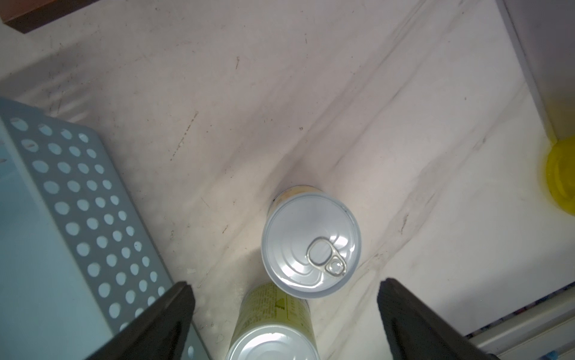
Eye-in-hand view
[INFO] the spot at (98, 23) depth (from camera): 20.3 cm
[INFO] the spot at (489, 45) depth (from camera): 21.3 cm
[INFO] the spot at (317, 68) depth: 20.9 cm
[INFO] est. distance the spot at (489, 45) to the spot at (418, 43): 7.7 cm
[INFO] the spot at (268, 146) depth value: 21.0 cm
